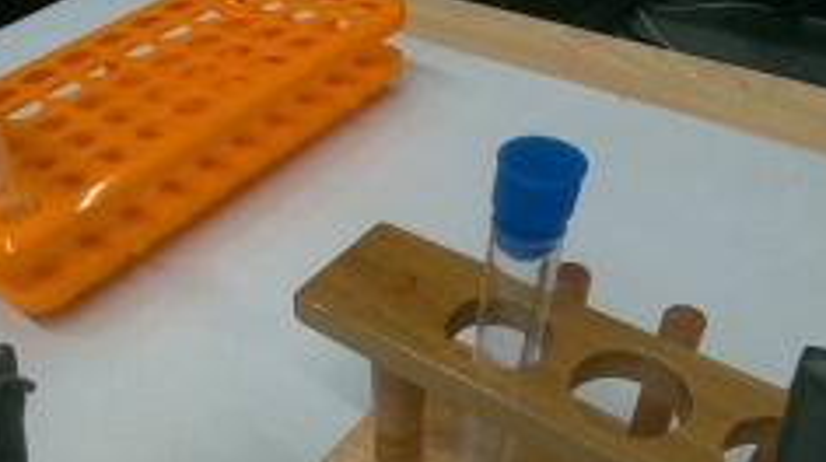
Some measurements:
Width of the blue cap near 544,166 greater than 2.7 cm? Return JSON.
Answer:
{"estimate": false}
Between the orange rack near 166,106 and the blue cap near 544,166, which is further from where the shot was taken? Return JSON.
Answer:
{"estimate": "orange rack"}
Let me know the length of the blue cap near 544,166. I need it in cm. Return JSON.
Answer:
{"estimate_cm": 2}
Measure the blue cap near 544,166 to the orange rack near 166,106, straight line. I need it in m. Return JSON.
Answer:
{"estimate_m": 0.23}
